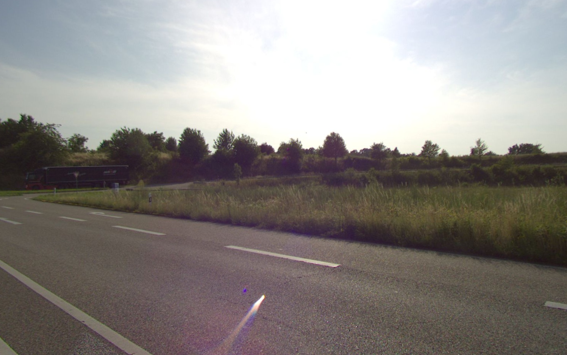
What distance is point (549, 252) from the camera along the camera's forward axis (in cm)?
723

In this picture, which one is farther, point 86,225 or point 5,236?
point 86,225

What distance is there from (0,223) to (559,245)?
17.5m

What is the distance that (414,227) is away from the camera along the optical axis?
30.3 ft

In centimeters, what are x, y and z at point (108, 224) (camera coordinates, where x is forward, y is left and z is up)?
(1384, 650, -170)

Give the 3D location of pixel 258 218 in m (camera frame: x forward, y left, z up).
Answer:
(13.31, 0.87, -1.41)

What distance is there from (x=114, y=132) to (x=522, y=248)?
82384 millimetres

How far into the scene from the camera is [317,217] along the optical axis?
37.2 feet

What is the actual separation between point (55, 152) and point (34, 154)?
3.49 m

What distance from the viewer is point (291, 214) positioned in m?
12.5

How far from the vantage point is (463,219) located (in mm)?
8620

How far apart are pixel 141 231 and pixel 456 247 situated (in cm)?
870

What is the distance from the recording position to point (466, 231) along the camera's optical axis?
8374mm

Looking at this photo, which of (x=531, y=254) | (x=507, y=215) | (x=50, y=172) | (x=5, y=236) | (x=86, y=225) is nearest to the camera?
(x=531, y=254)

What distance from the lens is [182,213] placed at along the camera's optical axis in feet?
54.5

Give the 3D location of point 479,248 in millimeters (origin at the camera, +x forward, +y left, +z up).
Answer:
(8072, -4127, -1453)

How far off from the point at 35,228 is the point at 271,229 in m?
7.98

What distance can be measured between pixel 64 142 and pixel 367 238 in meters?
76.4

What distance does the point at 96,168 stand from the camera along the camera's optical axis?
67419 mm

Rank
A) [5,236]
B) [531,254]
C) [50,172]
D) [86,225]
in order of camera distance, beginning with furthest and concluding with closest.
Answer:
[50,172] > [86,225] > [5,236] > [531,254]

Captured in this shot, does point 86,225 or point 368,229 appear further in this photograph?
point 86,225

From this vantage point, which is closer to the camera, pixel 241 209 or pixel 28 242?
pixel 28 242

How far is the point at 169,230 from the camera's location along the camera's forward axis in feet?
39.9
